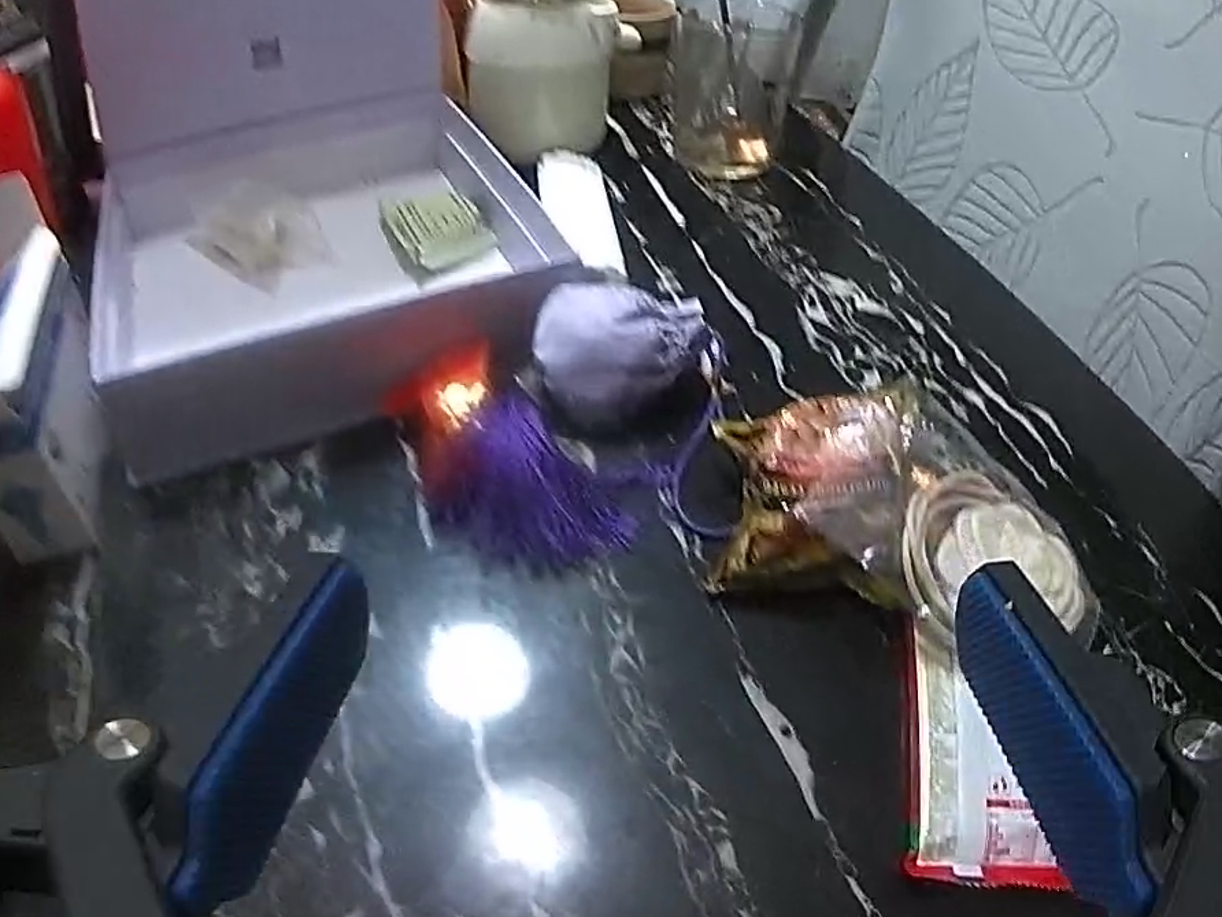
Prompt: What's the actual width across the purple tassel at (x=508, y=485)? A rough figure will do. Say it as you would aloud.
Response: three inches

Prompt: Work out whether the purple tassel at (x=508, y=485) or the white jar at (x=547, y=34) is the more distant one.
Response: the white jar

